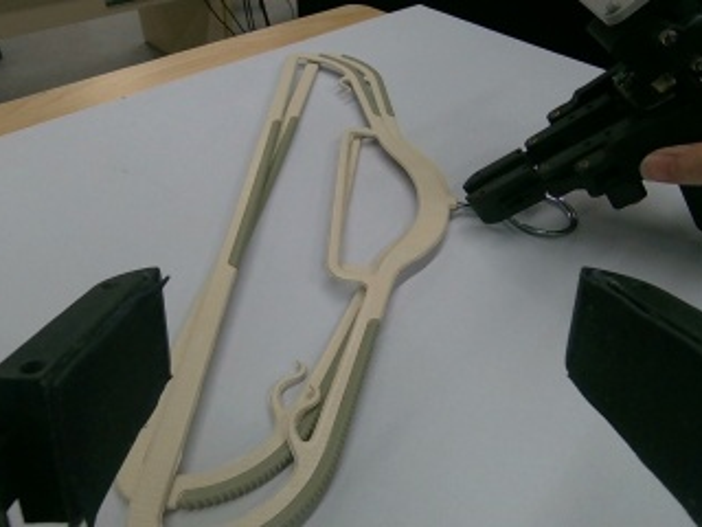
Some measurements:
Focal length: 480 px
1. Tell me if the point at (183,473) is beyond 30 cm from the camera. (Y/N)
N
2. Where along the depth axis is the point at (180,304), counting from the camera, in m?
Approximately 0.237 m.
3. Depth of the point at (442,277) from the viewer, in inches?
10.5 in from the camera.
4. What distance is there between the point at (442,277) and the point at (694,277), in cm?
My estimate is 14.8 cm.
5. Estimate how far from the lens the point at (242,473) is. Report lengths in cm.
Depth: 18.0 cm.
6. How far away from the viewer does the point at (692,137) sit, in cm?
Its depth is about 23.1 cm.
